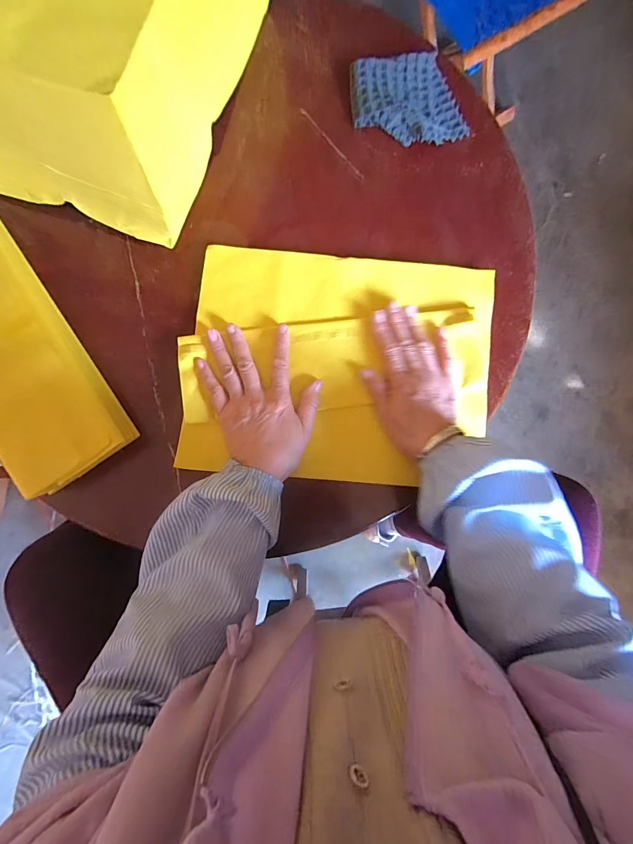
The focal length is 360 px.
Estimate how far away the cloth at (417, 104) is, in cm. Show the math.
Endpoints: (352, 119), (465, 119)
Actual span ≈ 14.5 cm
Span in the image = 465 - 352 = 113 px
Distance from the camera = focal length × actual span / span in the image = 360 × 14.5 / 113 = 46.2 cm
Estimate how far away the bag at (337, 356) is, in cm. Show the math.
Endpoints: (178, 364), (489, 364)
Actual span ≈ 36.6 cm
Span in the image = 489 - 178 = 311 px
Distance from the camera = focal length × actual span / span in the image = 360 × 36.6 / 311 = 42.4 cm
